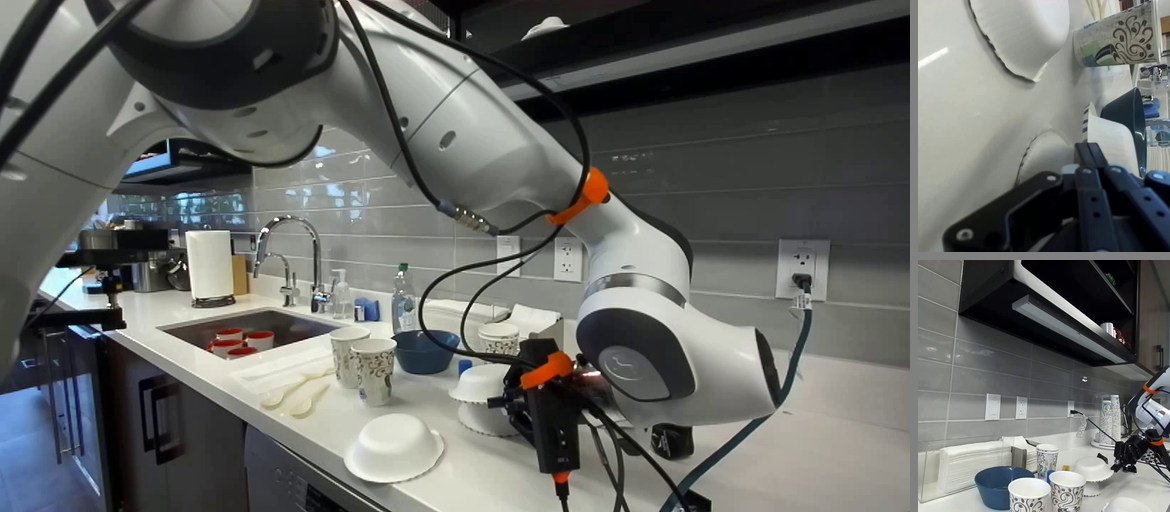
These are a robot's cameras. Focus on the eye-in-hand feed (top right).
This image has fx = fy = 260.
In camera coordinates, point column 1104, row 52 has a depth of 370 millimetres.
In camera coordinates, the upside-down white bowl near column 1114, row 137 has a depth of 201 millimetres.
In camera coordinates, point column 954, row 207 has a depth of 167 millimetres.
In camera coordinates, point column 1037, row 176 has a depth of 121 millimetres.
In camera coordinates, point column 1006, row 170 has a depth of 221 millimetres.
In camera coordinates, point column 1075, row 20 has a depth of 406 millimetres.
